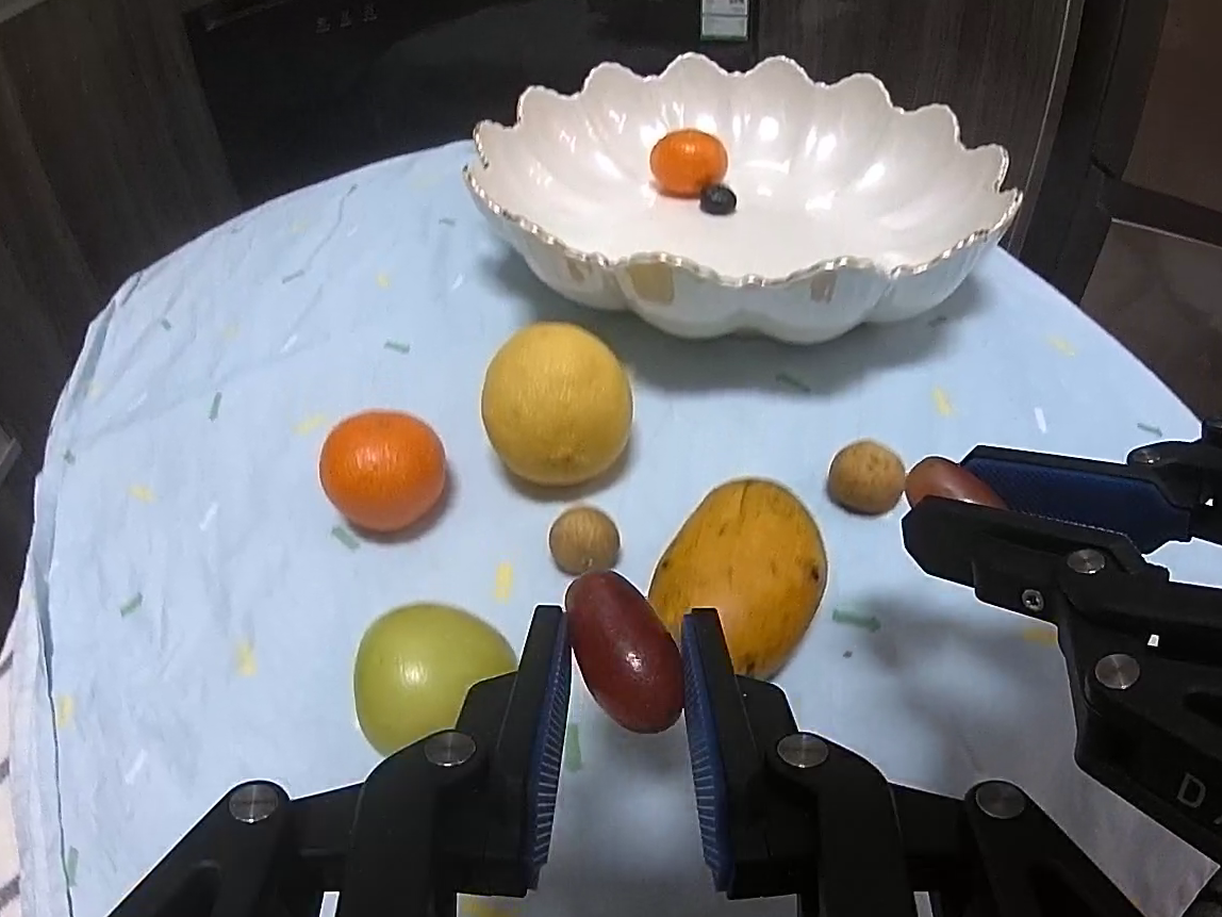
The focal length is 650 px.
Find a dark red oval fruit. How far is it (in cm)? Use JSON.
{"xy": [623, 648], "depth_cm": 11.3}
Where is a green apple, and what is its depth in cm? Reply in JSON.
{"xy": [422, 657], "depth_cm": 15.2}
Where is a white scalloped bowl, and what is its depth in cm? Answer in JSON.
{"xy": [865, 215], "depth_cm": 35.2}
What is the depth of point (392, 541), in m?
0.23
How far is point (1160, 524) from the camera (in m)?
0.10
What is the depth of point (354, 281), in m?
0.34
